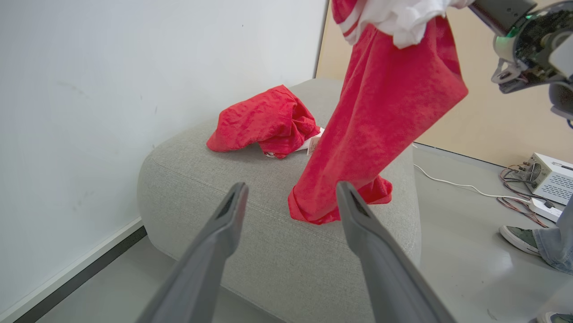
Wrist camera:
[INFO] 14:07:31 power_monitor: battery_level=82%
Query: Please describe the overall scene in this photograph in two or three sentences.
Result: Red and white fabric items are on and above a rounded grey upholstered seat placed beside a pale wall, with one of them hanging down from the upper part of the view. Two dark gripper fingers extend into the foreground, and part of another robotic device is visible at the upper right. In the background on the right, there are cables, a light-coloured box and a person's shoe on a grey floor.
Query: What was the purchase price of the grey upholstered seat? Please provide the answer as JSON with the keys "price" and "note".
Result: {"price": null, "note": "The purchase price cannot be determined from the photograph."}
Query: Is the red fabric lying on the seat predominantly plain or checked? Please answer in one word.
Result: Plain
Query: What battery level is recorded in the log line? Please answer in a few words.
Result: The battery level is 82%.
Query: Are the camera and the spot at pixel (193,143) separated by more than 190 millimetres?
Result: Yes
